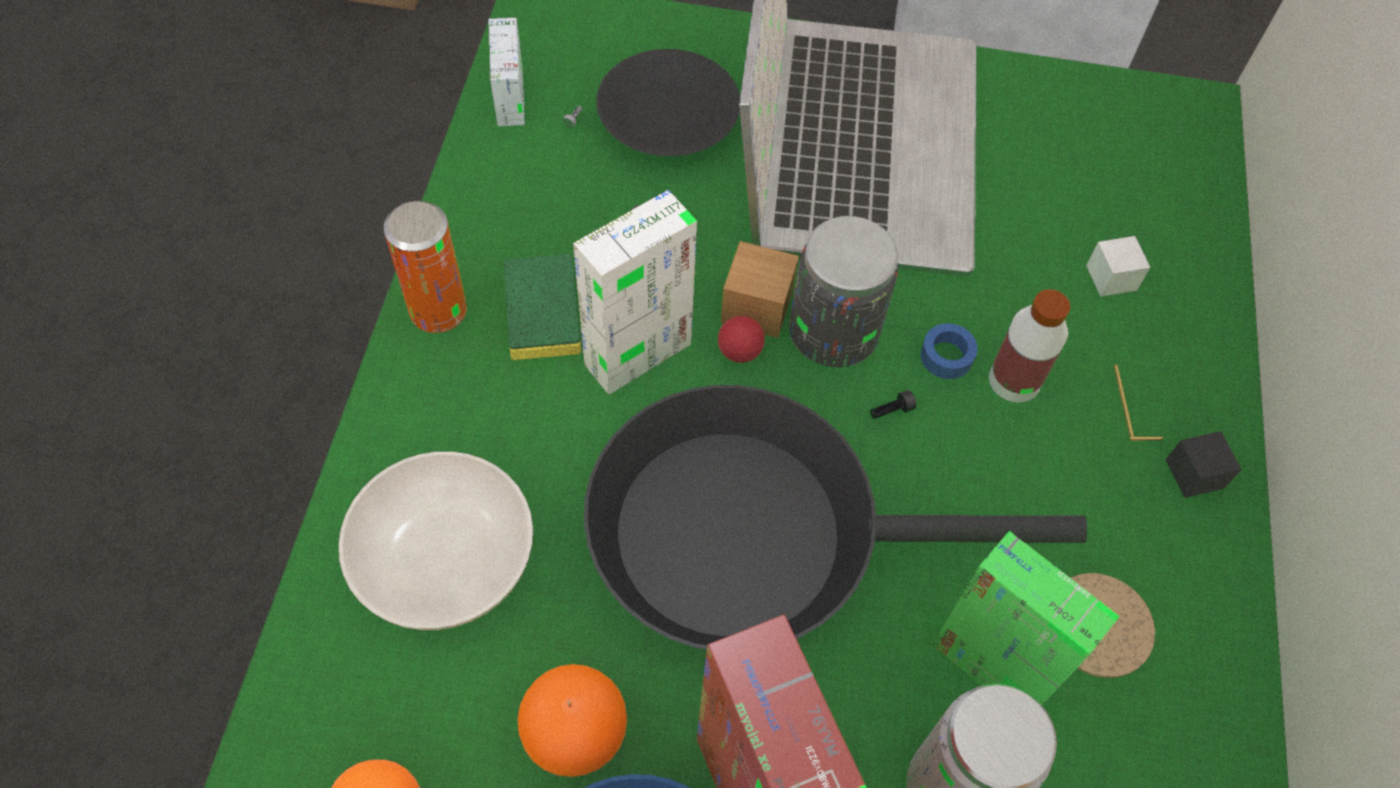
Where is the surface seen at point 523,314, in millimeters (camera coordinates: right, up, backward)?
(-161, 73, -1121)

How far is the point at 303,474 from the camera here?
75.94 inches

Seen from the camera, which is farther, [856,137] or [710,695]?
[856,137]

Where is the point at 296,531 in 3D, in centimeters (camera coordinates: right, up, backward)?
(-61.9, -21.1, -188.0)

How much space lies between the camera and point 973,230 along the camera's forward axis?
1.203 metres

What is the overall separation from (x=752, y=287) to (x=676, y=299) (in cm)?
8.5

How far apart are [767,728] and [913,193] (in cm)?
65.6

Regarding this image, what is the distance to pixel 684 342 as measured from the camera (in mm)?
1128

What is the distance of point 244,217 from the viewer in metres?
2.179

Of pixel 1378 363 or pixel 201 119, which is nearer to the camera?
pixel 1378 363

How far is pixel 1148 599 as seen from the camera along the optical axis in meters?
1.027

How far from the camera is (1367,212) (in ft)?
3.219

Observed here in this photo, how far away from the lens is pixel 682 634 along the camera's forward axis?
96.6 cm

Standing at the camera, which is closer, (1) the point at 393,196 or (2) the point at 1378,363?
(2) the point at 1378,363

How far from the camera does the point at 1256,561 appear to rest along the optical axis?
3.436ft

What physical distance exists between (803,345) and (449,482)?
33.9 cm

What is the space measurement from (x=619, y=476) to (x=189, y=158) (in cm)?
155.9
